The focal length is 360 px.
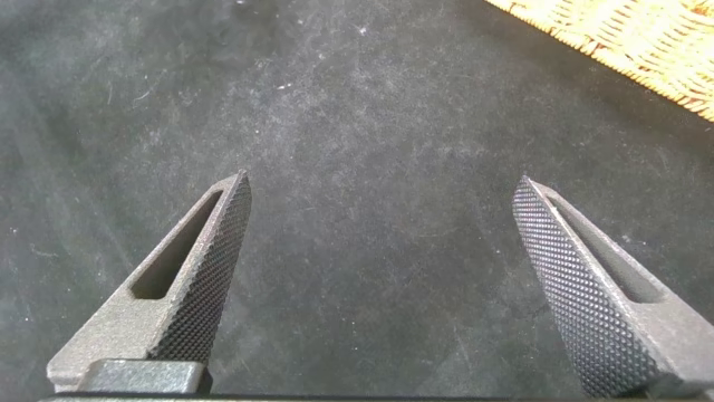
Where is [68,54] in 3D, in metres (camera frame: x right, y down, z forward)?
(-0.266, -0.140, 0.333)

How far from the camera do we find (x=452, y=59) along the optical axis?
10.02 inches

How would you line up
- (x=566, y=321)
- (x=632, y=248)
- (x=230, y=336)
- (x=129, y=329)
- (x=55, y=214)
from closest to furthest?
(x=129, y=329), (x=566, y=321), (x=632, y=248), (x=230, y=336), (x=55, y=214)

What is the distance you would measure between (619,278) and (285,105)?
0.772ft

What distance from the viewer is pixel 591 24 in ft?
0.72

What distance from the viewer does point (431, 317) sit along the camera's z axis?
0.21m

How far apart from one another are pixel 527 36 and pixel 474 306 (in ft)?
0.61

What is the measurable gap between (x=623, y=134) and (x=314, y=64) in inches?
8.37

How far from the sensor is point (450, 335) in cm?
20.6

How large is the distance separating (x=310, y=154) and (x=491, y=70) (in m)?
0.14

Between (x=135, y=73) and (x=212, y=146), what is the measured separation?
114 millimetres

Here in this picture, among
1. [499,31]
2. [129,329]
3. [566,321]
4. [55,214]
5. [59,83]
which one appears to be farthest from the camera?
[59,83]

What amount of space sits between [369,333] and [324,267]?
0.161 ft

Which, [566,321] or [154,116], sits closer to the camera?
[566,321]

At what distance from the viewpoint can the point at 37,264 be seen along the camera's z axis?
0.28 m

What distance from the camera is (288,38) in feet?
0.95

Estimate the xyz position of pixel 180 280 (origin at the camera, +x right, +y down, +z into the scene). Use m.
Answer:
(-0.042, 0.018, 0.087)

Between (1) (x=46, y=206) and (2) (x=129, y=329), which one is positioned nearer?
(2) (x=129, y=329)

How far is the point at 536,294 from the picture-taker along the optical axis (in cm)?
20.3

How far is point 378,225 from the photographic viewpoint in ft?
0.76

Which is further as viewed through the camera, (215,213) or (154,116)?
(154,116)

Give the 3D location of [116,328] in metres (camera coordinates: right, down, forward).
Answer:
(-0.050, 0.026, 0.075)

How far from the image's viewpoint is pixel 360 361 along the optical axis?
0.694 ft
